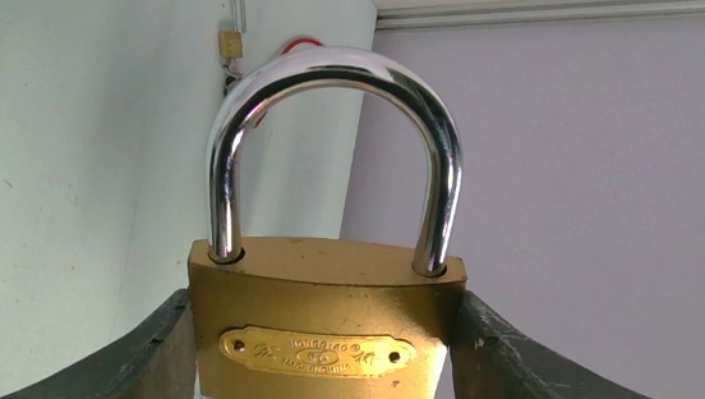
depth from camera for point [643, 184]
Approx. 0.796 m.
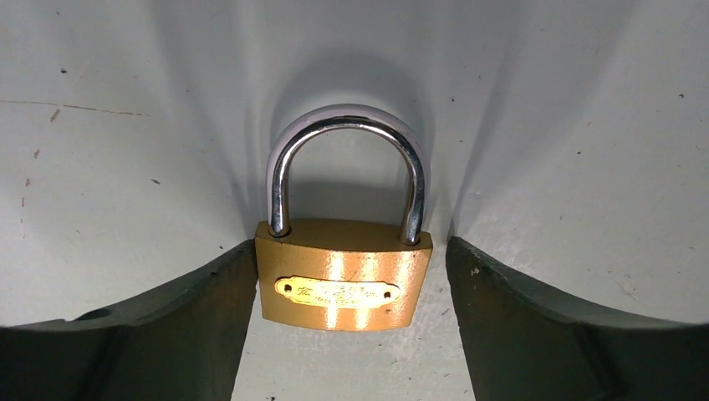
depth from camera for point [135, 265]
Approx. 0.156 m.
